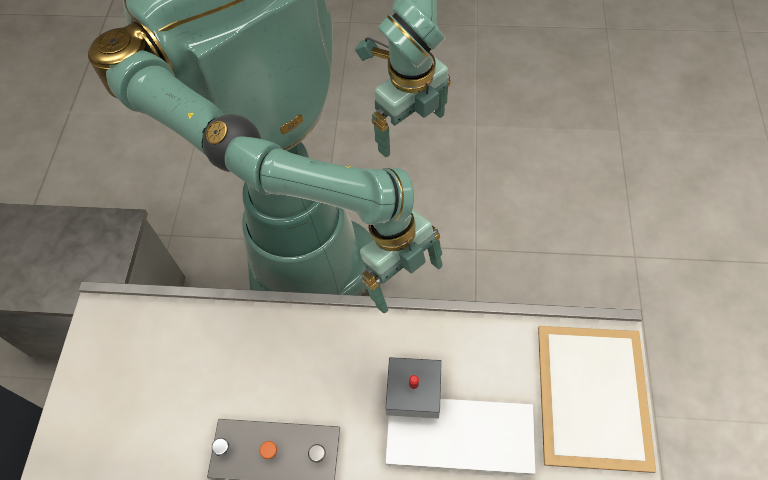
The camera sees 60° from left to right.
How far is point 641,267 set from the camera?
2.491 meters

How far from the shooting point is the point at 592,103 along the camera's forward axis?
2.880m

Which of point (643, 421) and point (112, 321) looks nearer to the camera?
point (643, 421)

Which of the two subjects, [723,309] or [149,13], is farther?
[723,309]

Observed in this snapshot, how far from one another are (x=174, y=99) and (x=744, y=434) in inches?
81.50

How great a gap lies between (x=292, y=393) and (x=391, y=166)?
148.2 centimetres

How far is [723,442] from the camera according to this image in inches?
85.59

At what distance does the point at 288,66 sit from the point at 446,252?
1.317 m

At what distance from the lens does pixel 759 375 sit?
2.277 m

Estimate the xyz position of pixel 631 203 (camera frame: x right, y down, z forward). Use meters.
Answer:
(0.978, -0.144, 2.628)

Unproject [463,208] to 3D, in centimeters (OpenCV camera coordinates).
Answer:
(31.6, -12.5, 264.4)

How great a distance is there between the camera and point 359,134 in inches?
111.91

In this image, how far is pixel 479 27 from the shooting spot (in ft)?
10.252

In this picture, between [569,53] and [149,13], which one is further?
[569,53]

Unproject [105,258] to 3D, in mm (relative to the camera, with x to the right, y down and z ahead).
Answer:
(-857, 57, 2047)

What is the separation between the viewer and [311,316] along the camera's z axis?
1523 mm

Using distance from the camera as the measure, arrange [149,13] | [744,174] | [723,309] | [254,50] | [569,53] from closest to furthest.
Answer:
[149,13], [254,50], [723,309], [744,174], [569,53]

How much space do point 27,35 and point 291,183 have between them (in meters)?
2.879

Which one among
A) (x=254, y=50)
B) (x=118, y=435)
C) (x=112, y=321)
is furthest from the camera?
(x=112, y=321)

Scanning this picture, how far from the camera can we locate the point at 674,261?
8.196ft

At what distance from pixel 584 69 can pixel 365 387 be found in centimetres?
210.1

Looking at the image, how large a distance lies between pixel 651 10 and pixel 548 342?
7.579 ft

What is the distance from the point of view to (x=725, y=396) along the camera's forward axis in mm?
2246
